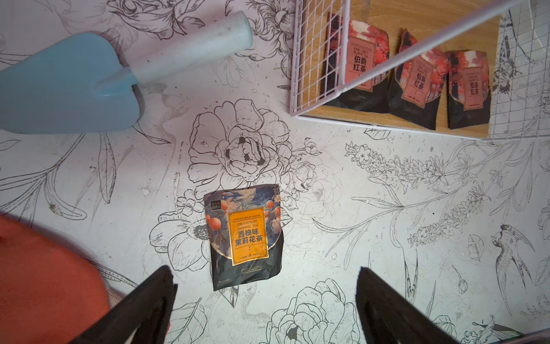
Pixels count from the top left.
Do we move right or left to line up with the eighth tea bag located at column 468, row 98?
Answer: right
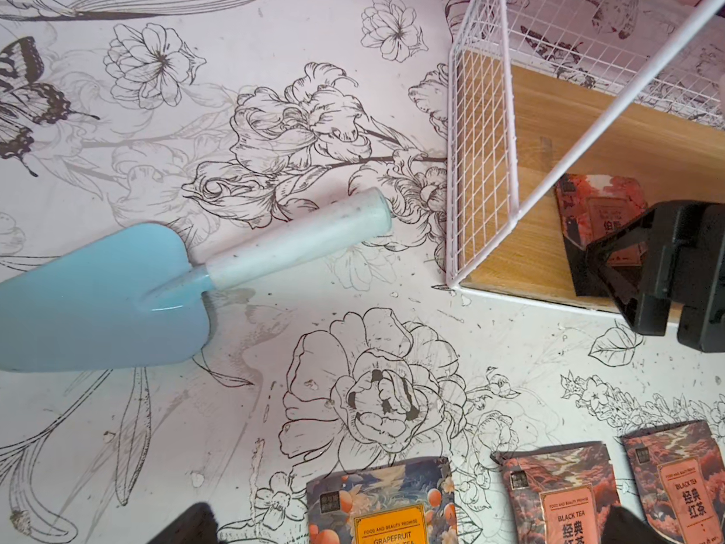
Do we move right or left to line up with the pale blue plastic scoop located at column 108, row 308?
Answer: left
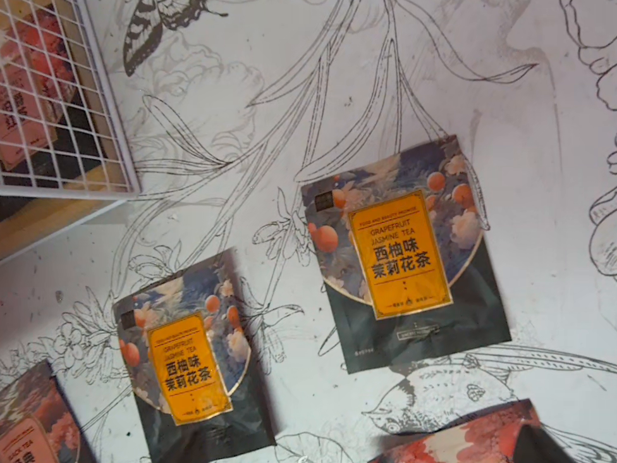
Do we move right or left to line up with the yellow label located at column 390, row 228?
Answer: right
